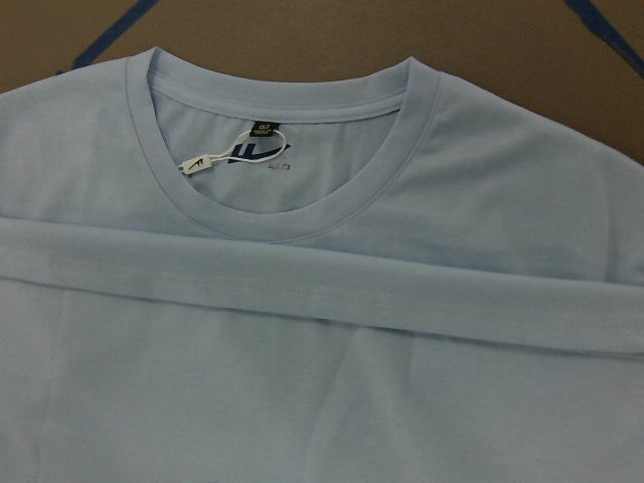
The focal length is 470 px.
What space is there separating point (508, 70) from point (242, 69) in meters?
0.156

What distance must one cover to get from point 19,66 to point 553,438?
405 mm

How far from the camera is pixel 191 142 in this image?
0.291 meters

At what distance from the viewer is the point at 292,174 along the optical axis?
0.911 feet

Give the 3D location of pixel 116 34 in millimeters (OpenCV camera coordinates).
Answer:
(-135, -134, 302)

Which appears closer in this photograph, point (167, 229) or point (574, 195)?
point (574, 195)

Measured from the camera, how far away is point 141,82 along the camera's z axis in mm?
295

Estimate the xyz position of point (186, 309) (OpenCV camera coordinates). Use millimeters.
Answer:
(-85, 43, 288)

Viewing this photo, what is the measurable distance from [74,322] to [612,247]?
32.3 cm

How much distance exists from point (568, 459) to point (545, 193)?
0.139m

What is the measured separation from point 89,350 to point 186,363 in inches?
2.72

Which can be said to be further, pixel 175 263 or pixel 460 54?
pixel 175 263

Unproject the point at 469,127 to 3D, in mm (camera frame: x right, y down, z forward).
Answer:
(81, -63, 259)

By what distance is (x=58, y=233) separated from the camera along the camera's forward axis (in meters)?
0.308

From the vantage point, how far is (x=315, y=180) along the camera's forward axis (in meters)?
0.275

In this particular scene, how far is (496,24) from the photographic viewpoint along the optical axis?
0.848ft

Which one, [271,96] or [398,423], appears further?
[271,96]

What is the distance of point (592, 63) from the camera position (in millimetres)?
248

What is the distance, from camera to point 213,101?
0.946 ft

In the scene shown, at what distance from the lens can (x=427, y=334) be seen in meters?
0.260

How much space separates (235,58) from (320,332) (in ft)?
0.572
